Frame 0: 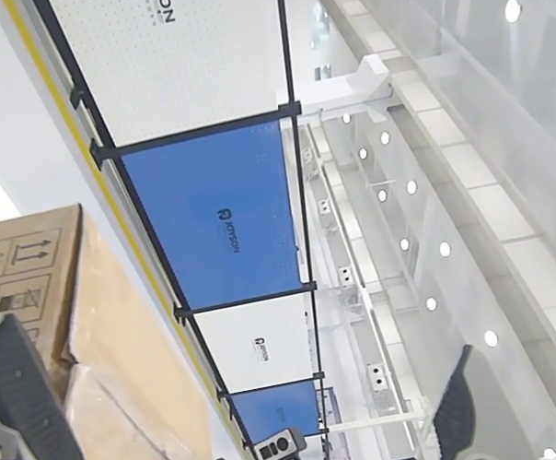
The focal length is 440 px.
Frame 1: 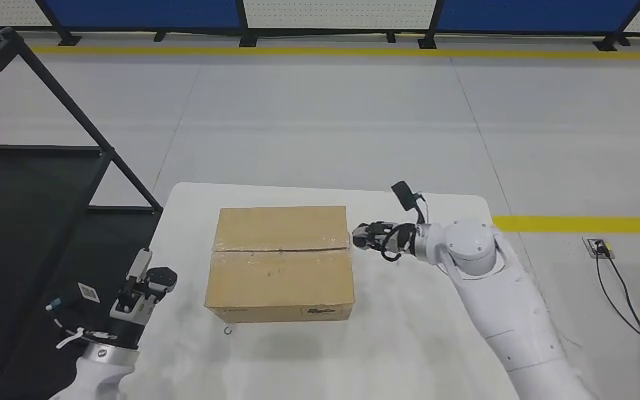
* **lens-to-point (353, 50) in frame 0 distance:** 29ft
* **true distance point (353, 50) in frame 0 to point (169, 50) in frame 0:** 24ft
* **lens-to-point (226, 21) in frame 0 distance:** 7ft
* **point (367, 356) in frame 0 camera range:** 24ft
